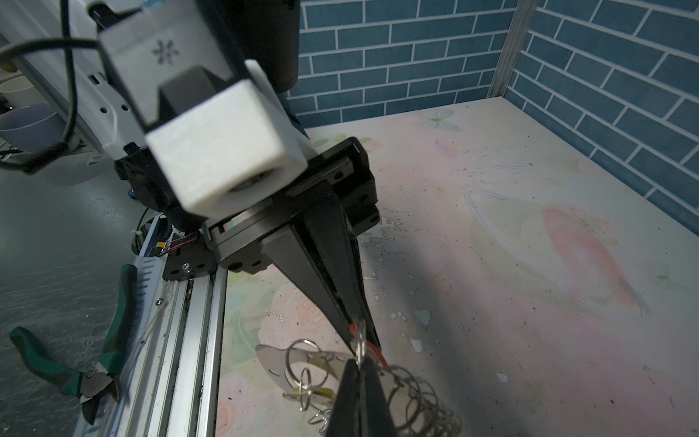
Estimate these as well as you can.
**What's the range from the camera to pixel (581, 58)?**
around 52.3 centimeters

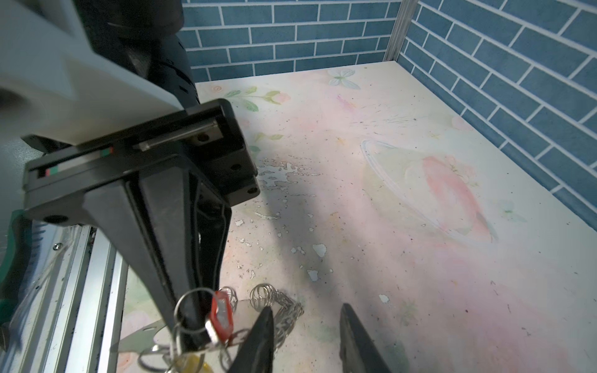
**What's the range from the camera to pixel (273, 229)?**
around 31.7 centimeters

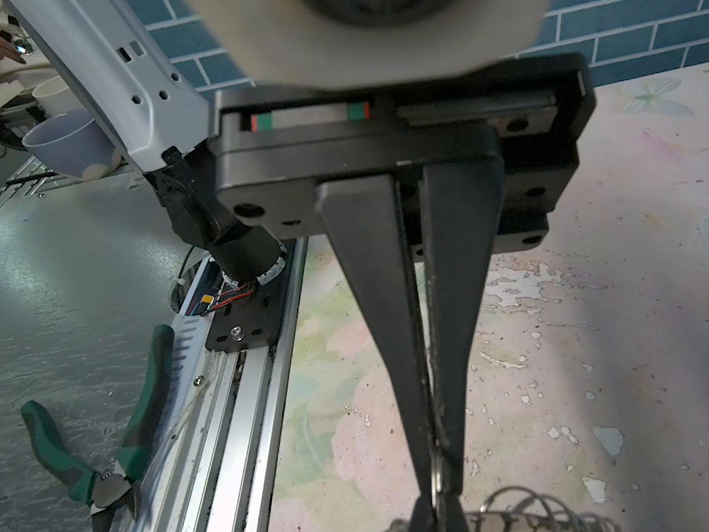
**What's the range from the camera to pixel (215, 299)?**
around 45.7 centimeters

